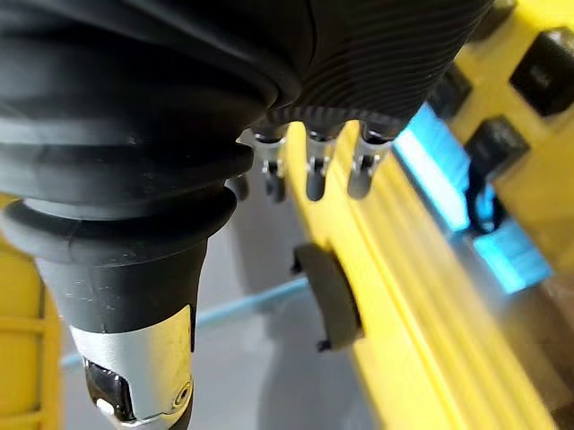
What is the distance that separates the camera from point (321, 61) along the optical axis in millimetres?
75

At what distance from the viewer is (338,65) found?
7.9 cm

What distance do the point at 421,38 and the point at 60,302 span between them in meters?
0.12

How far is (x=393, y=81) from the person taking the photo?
3.25 inches

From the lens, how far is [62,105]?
0.04 meters

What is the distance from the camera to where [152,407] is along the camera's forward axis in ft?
0.30

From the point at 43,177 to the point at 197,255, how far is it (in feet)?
0.13

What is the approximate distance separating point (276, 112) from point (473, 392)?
0.22m

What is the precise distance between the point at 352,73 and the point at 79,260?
0.282 feet

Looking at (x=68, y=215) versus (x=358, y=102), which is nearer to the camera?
(x=68, y=215)

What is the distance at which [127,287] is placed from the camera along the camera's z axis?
0.224 feet

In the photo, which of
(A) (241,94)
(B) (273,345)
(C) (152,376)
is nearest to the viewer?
(A) (241,94)

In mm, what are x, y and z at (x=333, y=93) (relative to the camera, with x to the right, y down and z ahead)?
(18, -44, 90)

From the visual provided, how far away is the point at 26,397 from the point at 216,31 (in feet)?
2.01

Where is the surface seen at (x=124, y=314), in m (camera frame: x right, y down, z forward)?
(-0.042, 0.024, 0.073)

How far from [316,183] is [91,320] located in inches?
6.03

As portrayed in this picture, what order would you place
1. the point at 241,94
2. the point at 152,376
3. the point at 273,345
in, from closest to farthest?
1. the point at 241,94
2. the point at 152,376
3. the point at 273,345

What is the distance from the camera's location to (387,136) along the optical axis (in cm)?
11.5

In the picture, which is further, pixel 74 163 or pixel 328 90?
pixel 328 90

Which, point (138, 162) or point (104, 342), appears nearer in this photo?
point (138, 162)

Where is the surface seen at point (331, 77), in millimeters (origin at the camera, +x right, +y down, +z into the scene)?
(16, -46, 83)

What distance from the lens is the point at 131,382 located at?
8.3 centimetres

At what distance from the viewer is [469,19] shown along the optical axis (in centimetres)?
6.9
